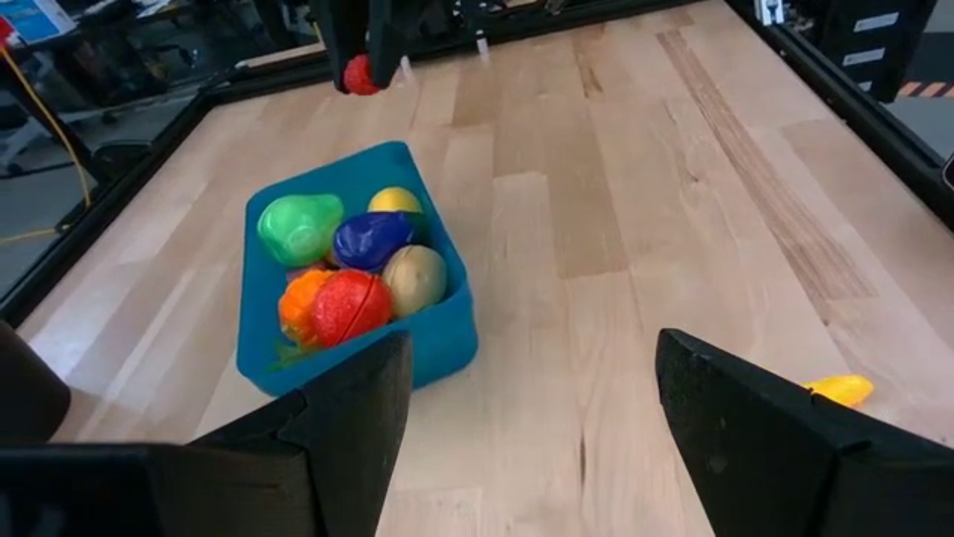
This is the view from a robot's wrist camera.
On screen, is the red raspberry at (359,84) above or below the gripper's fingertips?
above
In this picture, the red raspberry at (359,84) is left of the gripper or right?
left
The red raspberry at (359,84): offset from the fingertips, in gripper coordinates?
left: 8.3 cm, up: 6.4 cm, forward: 20.9 cm
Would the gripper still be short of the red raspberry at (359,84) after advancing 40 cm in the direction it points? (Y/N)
N
